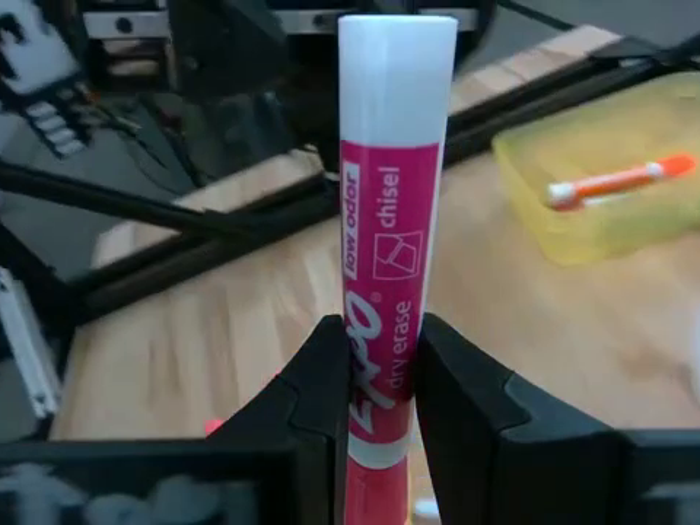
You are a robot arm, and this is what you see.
Checking: how far is point (232, 44) from my camera right now?
Options: 172 millimetres | 261 millimetres
=> 172 millimetres
How far from the camera would you say point (581, 43) is?
Options: 633 millimetres | 196 millimetres | 109 millimetres | 352 millimetres
=> 633 millimetres
Quick one: depth of point (366, 359)?
Options: 168 millimetres | 96 millimetres
=> 96 millimetres
what depth is point (137, 201) at
Options: 466 millimetres | 246 millimetres
=> 466 millimetres
